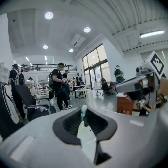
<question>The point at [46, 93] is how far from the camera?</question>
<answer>Approx. 480.9 centimeters</answer>
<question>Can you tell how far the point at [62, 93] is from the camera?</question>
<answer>Approx. 139.4 centimeters</answer>
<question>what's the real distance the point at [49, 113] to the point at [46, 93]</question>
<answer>Approx. 575.2 centimeters</answer>
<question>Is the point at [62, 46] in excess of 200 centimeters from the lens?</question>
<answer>Yes</answer>
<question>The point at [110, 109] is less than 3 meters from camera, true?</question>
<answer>Yes</answer>
